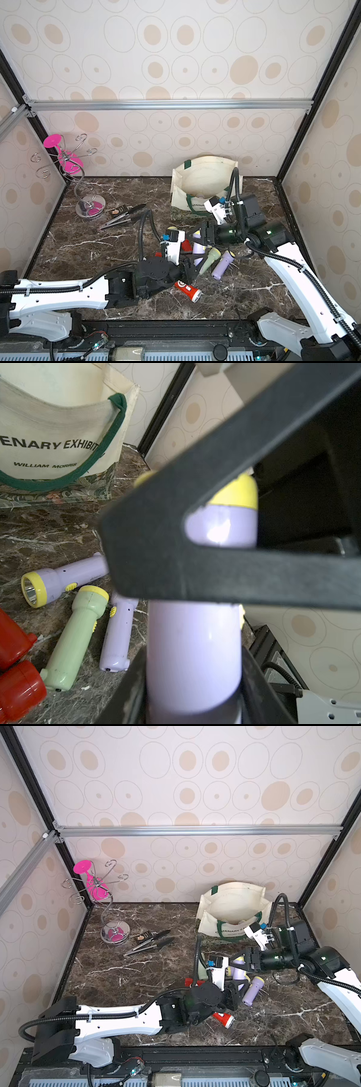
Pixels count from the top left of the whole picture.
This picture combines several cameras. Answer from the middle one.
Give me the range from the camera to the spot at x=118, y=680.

about 29.8 cm

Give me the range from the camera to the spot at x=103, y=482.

about 45.0 cm

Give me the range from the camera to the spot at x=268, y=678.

about 36.7 cm

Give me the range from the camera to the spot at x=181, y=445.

about 69.9 cm

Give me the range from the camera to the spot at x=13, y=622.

about 24.7 cm

